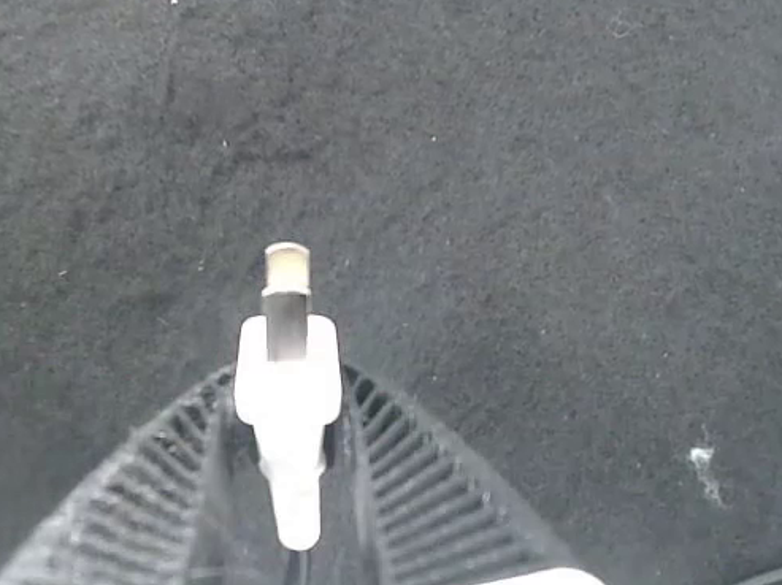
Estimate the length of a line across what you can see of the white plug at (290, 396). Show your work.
Actual span ≈ 1.7 cm
Edge pixels: (235, 396), (341, 396)
Span in pixels = 341 − 235 = 106 px
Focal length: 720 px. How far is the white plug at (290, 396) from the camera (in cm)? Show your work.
Distance from the camera = focal length × actual span ÷ span in pixels = 720 × 1.7 ÷ 106 = 11.5 cm
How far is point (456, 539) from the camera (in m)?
0.087
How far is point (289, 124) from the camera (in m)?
0.199
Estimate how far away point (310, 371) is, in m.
0.115
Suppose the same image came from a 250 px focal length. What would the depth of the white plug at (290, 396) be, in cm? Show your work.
Distance from the camera = focal length × actual span ÷ span in pixels = 250 × 1.7 ÷ 106 = 4.0 cm
